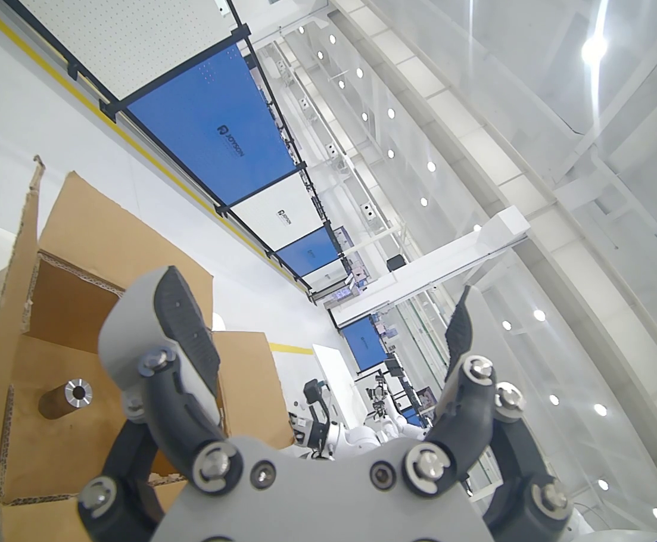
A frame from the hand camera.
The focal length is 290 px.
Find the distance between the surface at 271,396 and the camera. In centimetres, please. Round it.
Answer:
54 cm
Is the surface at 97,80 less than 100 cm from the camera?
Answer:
Nope
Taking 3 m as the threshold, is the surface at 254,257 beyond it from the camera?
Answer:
Yep
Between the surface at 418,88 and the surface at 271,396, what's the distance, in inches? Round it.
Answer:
280 in
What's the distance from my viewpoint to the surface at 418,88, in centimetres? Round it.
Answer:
599 cm
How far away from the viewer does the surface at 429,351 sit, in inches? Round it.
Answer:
293 in
